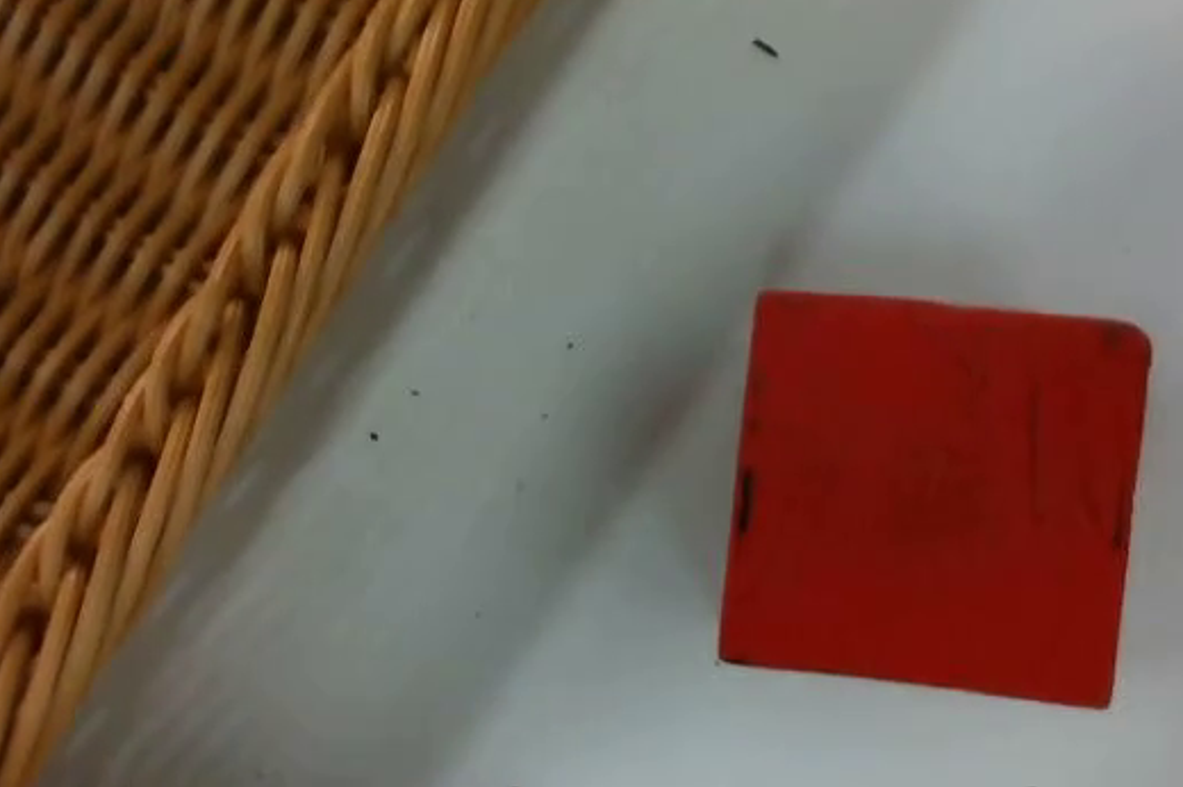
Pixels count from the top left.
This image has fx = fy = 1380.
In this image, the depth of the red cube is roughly 0.17 m.
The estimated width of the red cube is 0.05 m.
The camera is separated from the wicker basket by 0.17 m.
